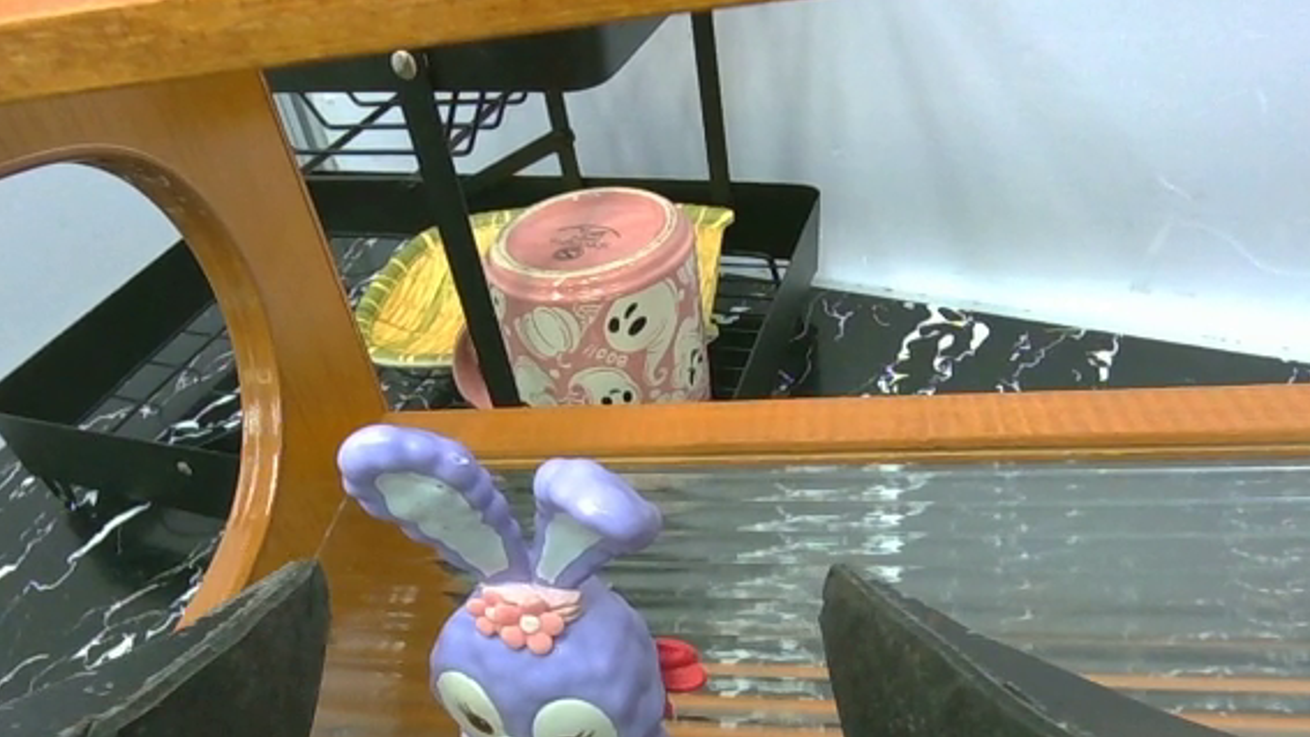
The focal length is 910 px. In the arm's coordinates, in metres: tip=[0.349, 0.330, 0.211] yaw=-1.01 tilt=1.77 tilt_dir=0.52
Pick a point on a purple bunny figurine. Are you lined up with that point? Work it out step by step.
Purple bunny figurine: at (544, 666)
Going straight down, the gripper lands at: (571, 587)
Offset right in the picture ~ -0.001 m
Offset up in the picture ~ -0.023 m
Picture right, in the arm's axes = (cos(yaw), sin(yaw)) = (cos(-1.01), sin(-1.01)) = (0.532, -0.847)
Picture up, in the arm's axes = (-sin(yaw), cos(yaw)) = (0.847, 0.532)
Move = offset right * picture right + offset up * picture up = -0.001 * (0.532, -0.847) + (-0.023) * (0.847, 0.532) = (-0.020, -0.011) m
Target = tip + move = (0.349, 0.330) + (-0.020, -0.011) = (0.329, 0.319) m
Distance to move = sqrt((-0.020)**2 + (-0.011)**2) = 0.023 m
Lined up (within 0.02 m)? 0.023 >= 0.02, so no
